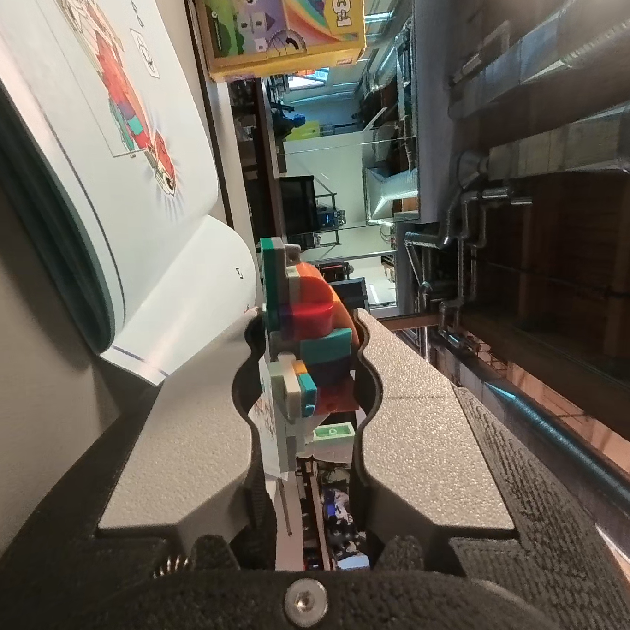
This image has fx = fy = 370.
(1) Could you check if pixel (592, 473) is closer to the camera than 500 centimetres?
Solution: Yes
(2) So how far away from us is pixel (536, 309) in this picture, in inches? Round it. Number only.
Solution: 162
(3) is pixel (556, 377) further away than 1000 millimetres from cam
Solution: Yes
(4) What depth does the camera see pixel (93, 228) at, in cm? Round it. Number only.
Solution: 9
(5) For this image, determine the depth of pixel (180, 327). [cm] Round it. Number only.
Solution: 14
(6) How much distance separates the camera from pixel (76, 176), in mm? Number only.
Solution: 91
